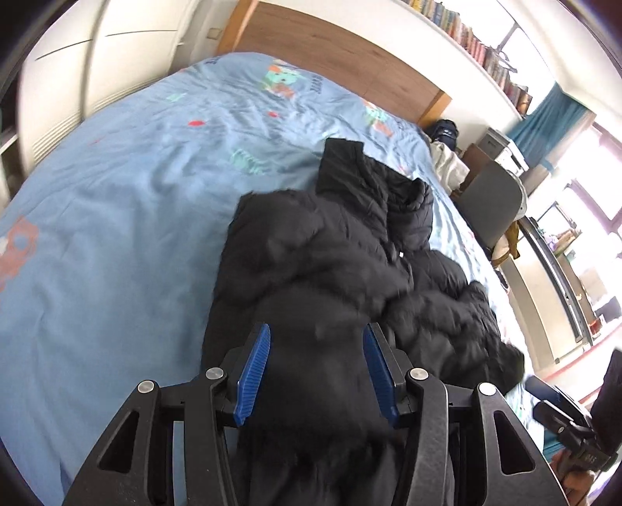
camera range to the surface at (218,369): 3.0 in
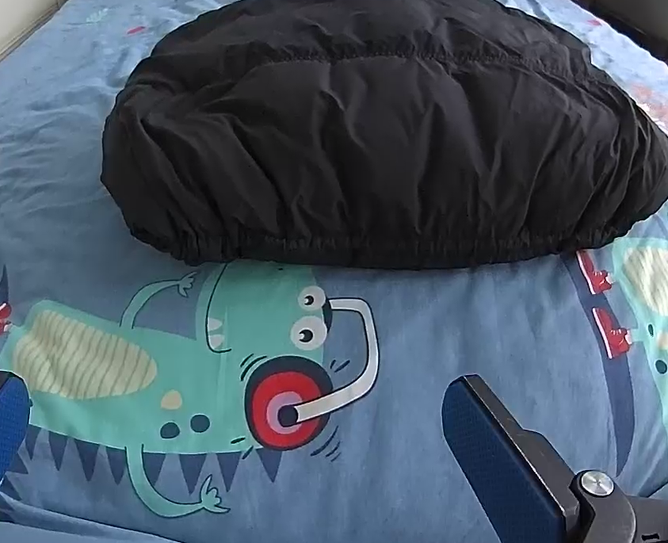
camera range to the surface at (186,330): 14.4 in
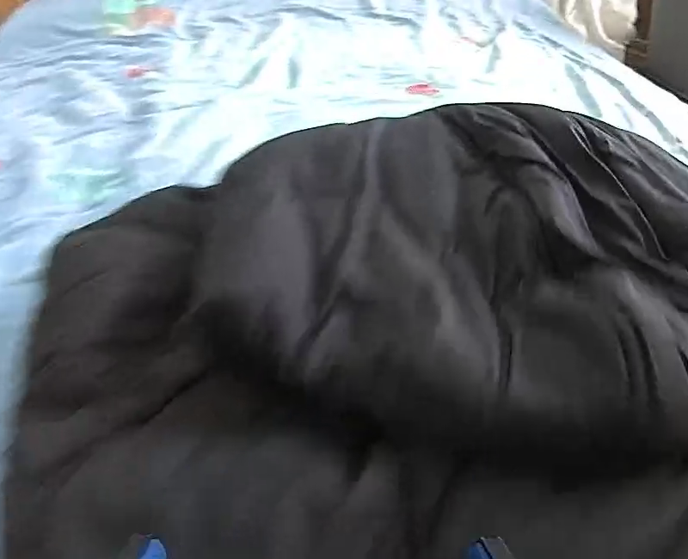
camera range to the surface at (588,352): 6.3 in
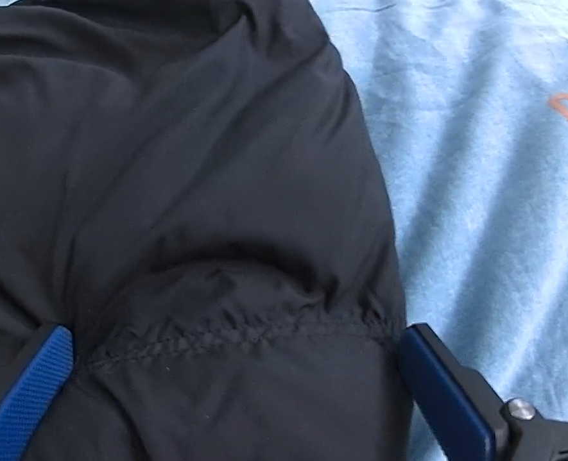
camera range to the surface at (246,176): 4.5 in
